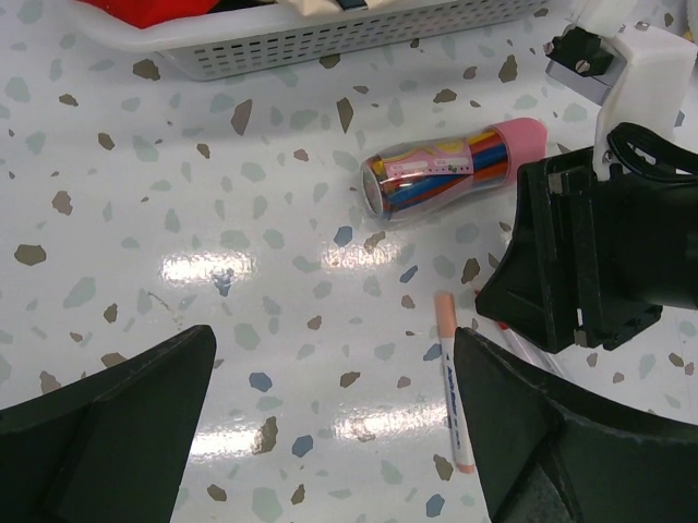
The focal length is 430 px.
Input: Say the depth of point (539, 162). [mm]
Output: 200mm
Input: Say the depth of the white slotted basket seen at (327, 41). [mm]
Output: 276mm
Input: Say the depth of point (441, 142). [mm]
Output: 280mm
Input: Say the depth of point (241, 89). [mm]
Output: 305mm
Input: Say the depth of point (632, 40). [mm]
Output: 172mm
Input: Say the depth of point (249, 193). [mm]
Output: 297mm
